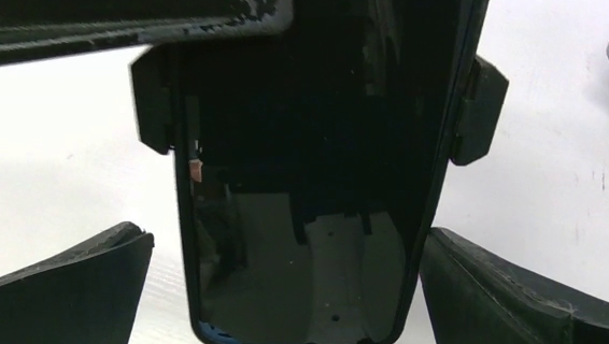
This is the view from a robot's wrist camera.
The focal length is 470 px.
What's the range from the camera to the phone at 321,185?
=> 5.2 in.
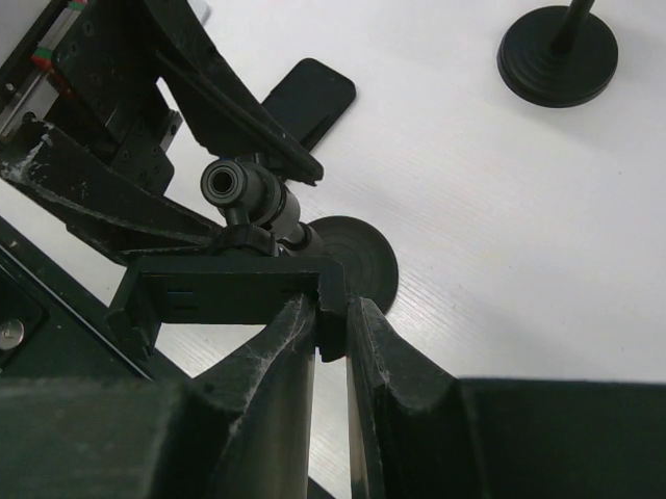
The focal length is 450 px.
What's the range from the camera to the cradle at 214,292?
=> 5.7 in.
